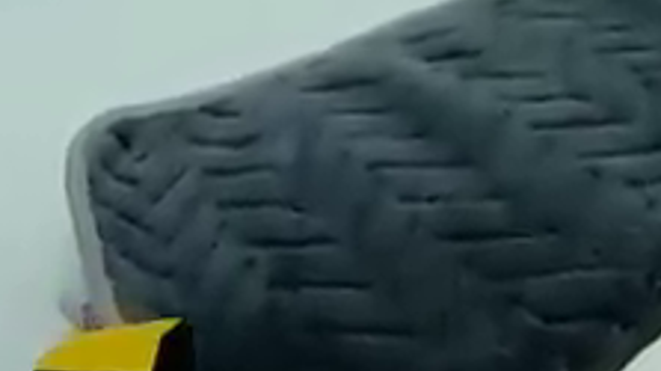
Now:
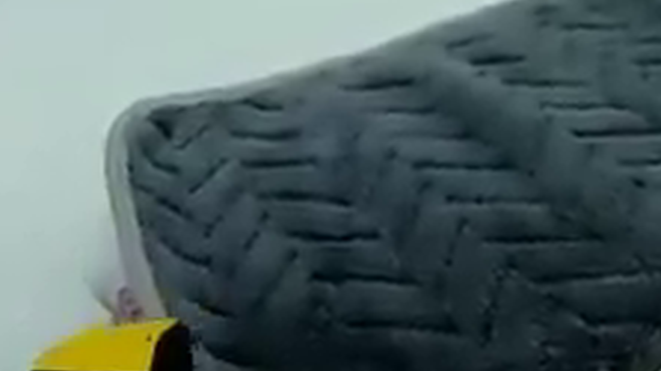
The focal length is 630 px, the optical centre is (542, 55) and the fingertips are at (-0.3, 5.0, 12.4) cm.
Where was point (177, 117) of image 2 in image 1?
[136, 129]
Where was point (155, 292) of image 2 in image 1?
[115, 307]
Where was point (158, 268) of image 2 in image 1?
[119, 282]
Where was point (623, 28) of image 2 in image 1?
[584, 16]
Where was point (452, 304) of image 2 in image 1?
[406, 307]
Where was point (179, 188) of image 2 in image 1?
[140, 200]
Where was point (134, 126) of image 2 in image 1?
[94, 140]
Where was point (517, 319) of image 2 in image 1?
[472, 319]
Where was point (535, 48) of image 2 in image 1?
[493, 41]
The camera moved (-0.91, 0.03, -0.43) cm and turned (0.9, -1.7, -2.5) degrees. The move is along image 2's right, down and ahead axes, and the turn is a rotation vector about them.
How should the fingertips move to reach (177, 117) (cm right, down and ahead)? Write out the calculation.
Match in image 1: (136, 129)
Lens distortion: too large to triangulate
Depth by eye ≈ 19.4 cm
Right of the camera ≈ -12.8 cm
Down from the camera ≈ 2.2 cm
From the fingertips = (right, down, depth) − fingertips = (-12.8, 2.2, 19.4) − (-0.3, 5.0, 12.4) = (-12.5, -2.8, 7.0) cm
Would the fingertips close on that exact spot? no
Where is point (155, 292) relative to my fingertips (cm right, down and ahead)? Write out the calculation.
Match in image 1: (115, 307)
Lens distortion: too large to triangulate
Depth by eye ≈ 13.0 cm
Right of the camera ≈ -9.8 cm
Down from the camera ≈ 6.0 cm
From the fingertips = (right, down, depth) − fingertips = (-9.8, 6.0, 13.0) − (-0.3, 5.0, 12.4) = (-9.5, 1.0, 0.6) cm
Would the fingertips close on that exact spot? no
